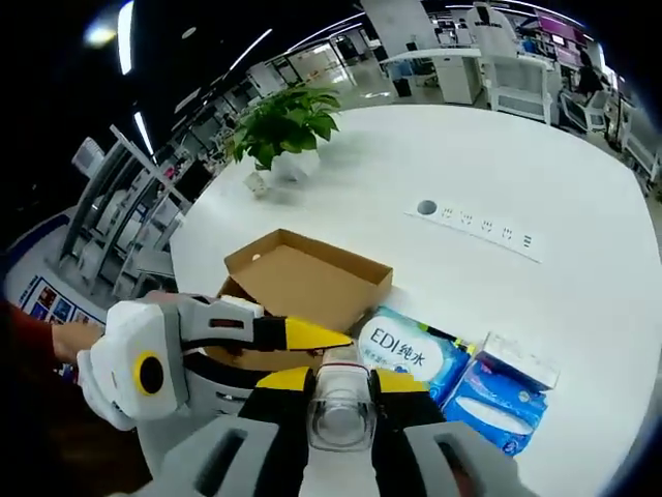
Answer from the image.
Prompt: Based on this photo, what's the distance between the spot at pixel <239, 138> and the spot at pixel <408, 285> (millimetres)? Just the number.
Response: 538

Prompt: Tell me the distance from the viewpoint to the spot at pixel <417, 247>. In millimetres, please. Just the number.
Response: 374

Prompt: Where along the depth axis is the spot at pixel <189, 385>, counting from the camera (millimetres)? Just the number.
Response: 112

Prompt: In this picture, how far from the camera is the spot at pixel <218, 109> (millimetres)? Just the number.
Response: 4097

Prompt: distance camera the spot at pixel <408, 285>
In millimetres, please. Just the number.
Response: 347

